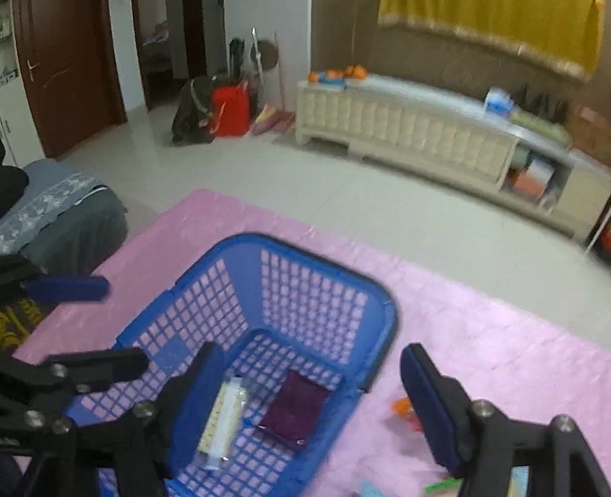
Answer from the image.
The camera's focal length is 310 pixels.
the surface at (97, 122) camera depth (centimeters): 212.7
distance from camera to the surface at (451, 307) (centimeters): 37.6
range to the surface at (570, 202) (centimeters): 105.5
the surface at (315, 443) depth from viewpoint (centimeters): 15.7
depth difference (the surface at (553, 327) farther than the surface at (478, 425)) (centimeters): 27.1
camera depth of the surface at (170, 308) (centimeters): 24.4
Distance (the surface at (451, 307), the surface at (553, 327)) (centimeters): 17.9
